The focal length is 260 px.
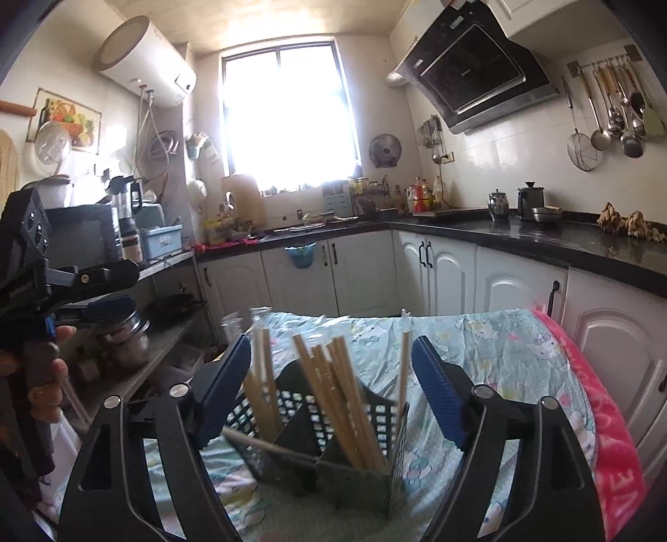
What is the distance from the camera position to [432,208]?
1.705 metres

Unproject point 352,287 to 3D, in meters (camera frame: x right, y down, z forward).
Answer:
(0.134, 0.083, 1.619)

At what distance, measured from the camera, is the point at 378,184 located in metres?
1.952

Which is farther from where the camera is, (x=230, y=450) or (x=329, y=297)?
(x=329, y=297)

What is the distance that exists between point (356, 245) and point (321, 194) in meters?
0.685

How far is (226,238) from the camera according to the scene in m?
1.813

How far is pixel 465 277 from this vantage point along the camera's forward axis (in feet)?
2.881

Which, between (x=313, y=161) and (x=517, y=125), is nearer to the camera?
(x=517, y=125)

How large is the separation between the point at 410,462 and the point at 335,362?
17.7 cm

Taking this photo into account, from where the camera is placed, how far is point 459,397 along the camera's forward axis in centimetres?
7.1

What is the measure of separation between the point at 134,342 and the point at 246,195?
1.466 metres

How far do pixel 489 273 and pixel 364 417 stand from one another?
72.2 cm

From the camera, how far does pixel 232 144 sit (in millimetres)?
1890

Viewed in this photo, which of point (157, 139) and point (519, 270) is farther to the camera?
point (157, 139)

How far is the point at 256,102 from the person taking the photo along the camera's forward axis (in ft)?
6.057

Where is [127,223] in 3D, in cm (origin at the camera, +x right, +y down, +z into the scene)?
(-87.7, -21.6, 82.7)

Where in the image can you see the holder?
[334,458]

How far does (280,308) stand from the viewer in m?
1.591
